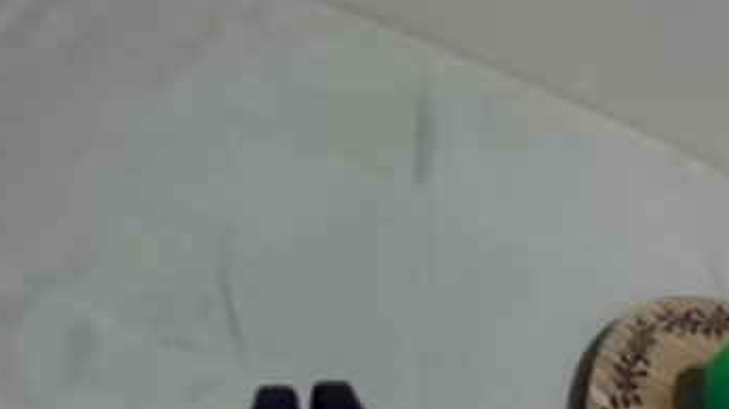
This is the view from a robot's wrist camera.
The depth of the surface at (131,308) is 367 mm.
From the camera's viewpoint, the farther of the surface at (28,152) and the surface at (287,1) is the surface at (287,1).
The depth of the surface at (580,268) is 508 mm.
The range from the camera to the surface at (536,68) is 680 mm.
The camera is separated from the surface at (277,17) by 625 mm.
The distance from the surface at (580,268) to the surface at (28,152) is 341 mm.
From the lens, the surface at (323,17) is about 650 mm away.
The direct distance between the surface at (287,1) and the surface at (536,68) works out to 216 mm.
